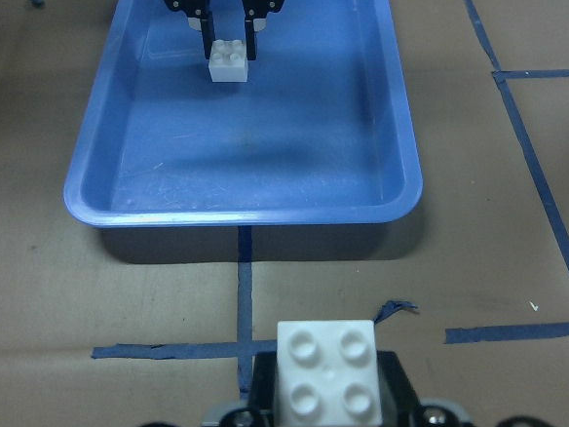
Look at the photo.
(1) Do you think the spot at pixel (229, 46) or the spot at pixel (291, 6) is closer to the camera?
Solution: The spot at pixel (229, 46).
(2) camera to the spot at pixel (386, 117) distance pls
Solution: Approx. 37.4 centimetres.
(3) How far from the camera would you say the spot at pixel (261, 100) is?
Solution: Approx. 41.6 centimetres.
